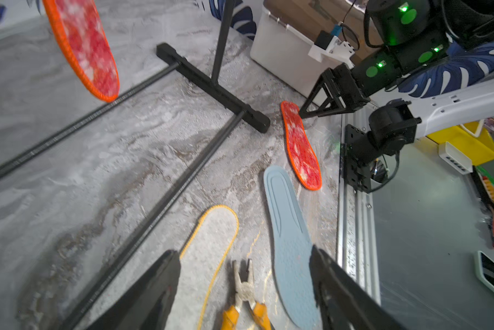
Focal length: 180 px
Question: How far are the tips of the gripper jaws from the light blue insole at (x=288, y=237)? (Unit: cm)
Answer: 26 centimetres.

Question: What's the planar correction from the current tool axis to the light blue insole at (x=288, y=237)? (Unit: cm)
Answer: 8 centimetres to the right, then 18 centimetres down.

